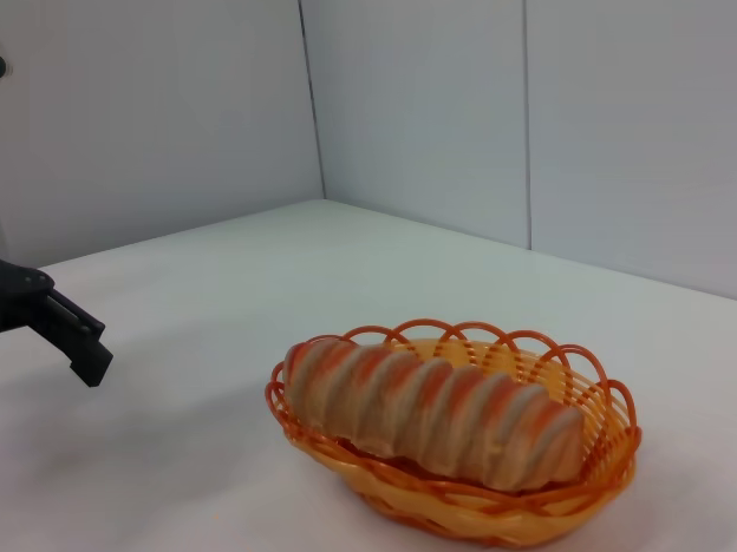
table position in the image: x=382, y=269
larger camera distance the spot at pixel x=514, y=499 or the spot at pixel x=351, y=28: The spot at pixel x=351, y=28.
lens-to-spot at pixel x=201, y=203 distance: 922 mm.
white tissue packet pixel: Can't see any white tissue packet.
